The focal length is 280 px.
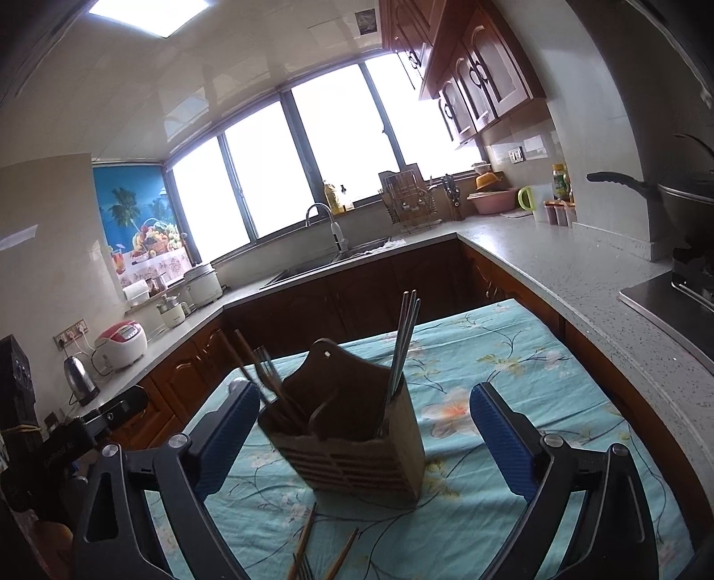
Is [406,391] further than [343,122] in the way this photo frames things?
No

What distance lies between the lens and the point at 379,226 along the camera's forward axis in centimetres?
172.0

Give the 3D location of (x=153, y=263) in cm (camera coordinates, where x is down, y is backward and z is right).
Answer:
(-31.9, -160.8, -156.9)

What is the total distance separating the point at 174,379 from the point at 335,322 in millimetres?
855

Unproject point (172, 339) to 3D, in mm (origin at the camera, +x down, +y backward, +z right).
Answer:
(169, -1134, -952)

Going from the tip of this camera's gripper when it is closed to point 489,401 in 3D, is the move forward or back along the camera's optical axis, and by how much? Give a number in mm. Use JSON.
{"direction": "back", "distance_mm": 36}

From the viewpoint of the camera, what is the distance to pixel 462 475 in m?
0.234

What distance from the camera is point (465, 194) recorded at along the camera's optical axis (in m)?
1.496

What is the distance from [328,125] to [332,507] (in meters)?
2.038

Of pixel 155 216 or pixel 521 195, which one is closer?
pixel 521 195

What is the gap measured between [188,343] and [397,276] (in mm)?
1075

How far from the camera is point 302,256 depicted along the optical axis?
1864 millimetres

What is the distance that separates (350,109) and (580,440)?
6.764 feet

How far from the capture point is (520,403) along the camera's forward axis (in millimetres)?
290

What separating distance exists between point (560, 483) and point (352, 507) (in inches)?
10.49

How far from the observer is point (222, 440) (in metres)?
0.075

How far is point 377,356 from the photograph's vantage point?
0.513m

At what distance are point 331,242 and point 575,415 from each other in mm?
1723

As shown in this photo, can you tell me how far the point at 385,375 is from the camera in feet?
0.784

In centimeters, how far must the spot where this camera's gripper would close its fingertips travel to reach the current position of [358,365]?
11.8

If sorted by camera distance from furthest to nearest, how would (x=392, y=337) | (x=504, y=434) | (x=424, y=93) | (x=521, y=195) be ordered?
(x=424, y=93)
(x=521, y=195)
(x=392, y=337)
(x=504, y=434)

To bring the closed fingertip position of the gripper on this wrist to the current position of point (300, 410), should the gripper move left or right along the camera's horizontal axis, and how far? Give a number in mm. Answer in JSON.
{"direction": "left", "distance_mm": 67}

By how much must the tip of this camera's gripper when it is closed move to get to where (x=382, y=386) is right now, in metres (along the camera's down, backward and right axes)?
(0.037, -0.113, 0.017)

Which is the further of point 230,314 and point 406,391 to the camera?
point 230,314

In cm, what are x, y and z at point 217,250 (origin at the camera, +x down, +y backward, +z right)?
(-46.5, -206.1, -122.6)

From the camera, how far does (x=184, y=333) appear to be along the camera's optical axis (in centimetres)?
116.7

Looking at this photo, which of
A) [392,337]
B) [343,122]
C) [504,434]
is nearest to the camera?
[504,434]
